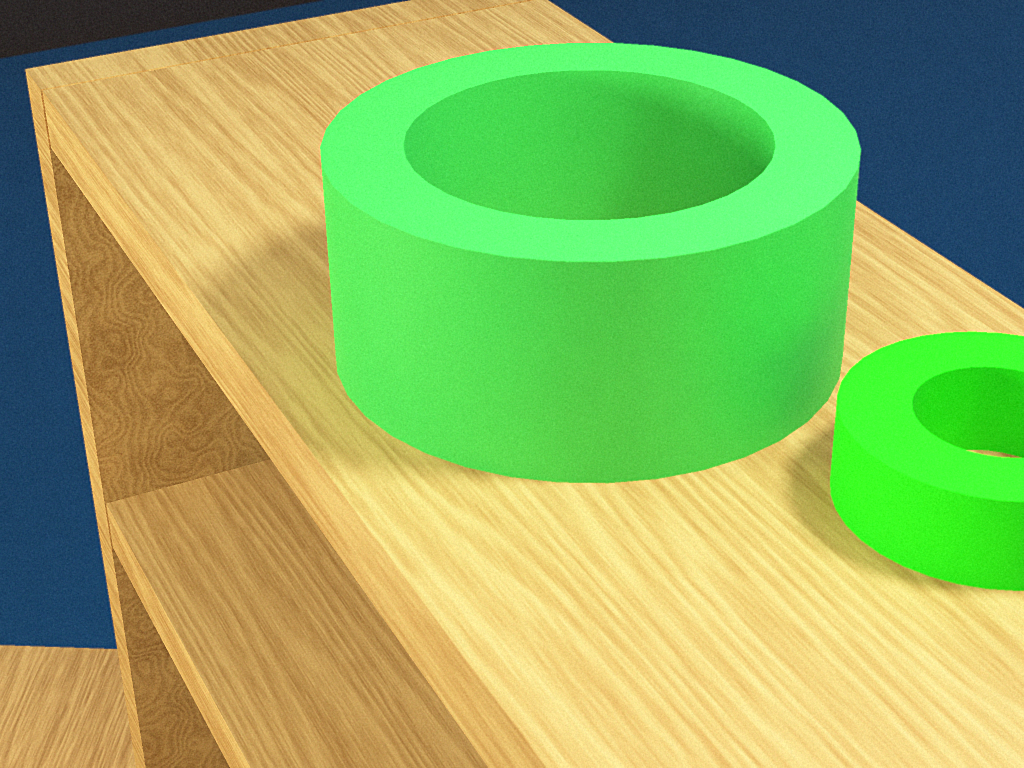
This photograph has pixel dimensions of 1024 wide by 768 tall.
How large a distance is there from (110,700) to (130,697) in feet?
0.385

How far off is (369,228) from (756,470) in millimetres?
88

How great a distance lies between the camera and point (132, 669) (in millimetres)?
649

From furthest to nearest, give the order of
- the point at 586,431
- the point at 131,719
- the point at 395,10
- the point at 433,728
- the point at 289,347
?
1. the point at 131,719
2. the point at 395,10
3. the point at 433,728
4. the point at 289,347
5. the point at 586,431

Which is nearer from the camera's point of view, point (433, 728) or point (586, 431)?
point (586, 431)

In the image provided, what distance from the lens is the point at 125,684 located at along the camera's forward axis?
0.667 metres

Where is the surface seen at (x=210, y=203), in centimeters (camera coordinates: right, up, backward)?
(-7.6, 4.6, -47.2)

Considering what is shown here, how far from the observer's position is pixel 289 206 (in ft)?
1.542

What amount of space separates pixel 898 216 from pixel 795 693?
253.9cm

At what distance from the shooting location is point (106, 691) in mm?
780

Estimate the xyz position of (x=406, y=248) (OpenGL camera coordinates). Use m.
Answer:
(-0.020, 0.025, -0.350)

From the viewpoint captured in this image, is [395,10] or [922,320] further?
[395,10]

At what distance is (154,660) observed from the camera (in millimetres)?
651

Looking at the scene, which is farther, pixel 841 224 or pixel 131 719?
pixel 131 719

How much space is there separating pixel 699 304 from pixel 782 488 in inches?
1.62

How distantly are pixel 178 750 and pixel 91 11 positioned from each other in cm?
294.2

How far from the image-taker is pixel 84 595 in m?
2.014

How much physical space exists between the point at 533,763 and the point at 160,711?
39.0cm

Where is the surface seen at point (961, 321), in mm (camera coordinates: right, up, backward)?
(99, 14, -414)

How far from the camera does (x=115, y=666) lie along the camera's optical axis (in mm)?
794

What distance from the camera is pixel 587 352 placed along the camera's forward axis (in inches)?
13.65

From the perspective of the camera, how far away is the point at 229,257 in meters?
0.446

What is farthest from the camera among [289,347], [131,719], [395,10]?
[131,719]
